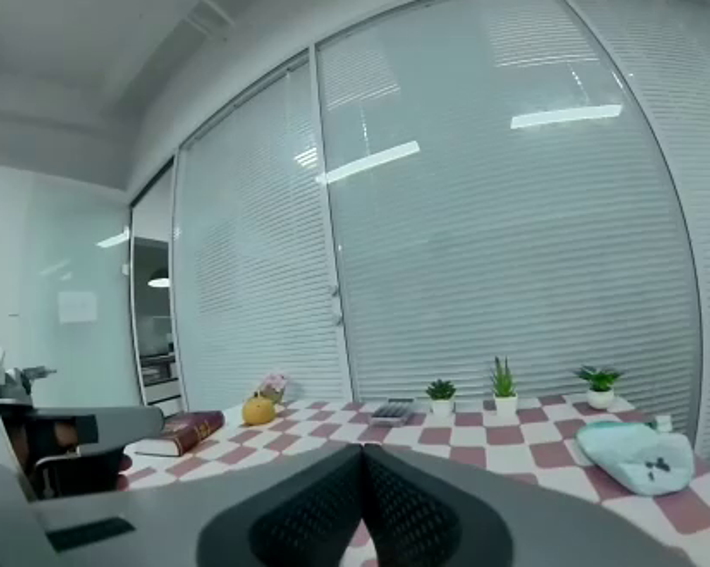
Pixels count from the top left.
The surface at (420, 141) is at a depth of 0.792 meters.
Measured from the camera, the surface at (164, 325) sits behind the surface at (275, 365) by 1.263 meters.
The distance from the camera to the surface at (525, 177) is 0.640 meters.
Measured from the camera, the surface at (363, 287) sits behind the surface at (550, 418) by 0.425 meters.
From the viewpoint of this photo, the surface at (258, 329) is 1.025 meters away.
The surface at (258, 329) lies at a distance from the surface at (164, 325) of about 1.921 meters.
